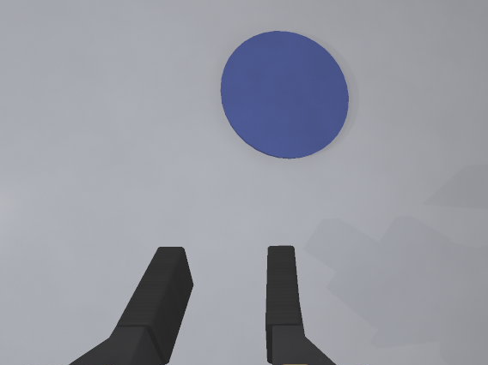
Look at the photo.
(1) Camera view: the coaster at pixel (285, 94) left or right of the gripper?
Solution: Right, no doubt.
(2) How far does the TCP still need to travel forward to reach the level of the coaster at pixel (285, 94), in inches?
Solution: Something like 5 in.
